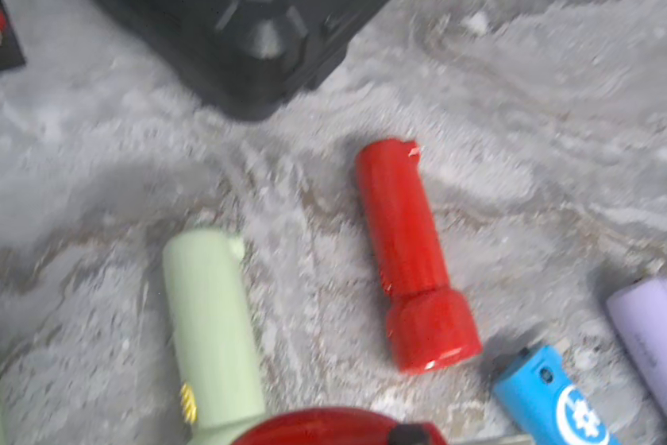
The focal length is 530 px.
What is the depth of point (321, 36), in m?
0.27
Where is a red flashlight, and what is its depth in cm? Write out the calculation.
Location: (433, 333)
Opposite edges: (374, 143), (442, 367)
Apparent size = √((442 - 374)² + (367 - 143)²) = 234 px
Actual size ≈ 11.9 cm
Depth = focal length × actual size / apparent size = 530 × 11.9 / 234 = 27.0 cm
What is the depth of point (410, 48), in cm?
36.5
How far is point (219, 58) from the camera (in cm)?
25.7
